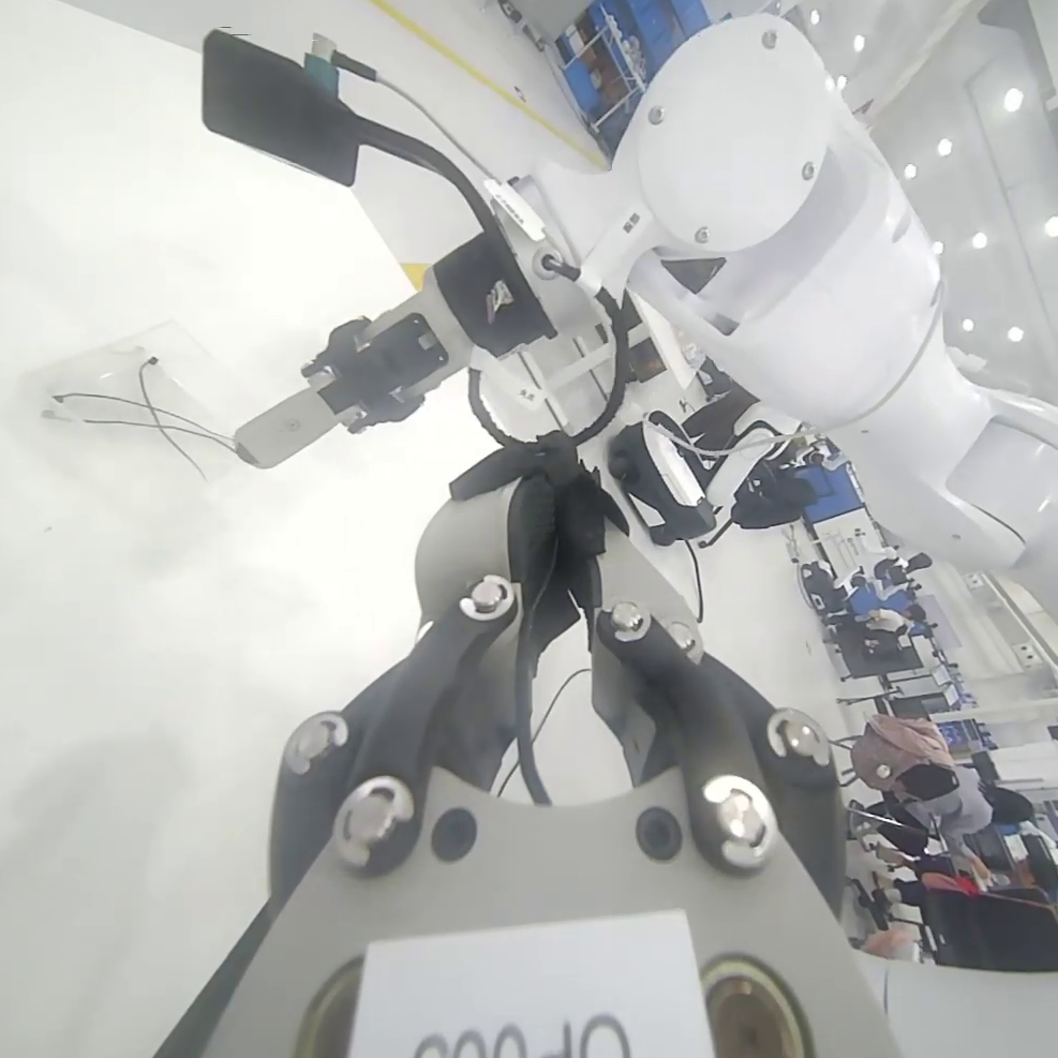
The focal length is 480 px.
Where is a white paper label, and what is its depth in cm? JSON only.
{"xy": [607, 991], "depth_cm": 4.8}
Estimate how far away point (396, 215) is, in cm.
190.1
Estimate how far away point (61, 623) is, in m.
0.247
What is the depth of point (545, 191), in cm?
20.1
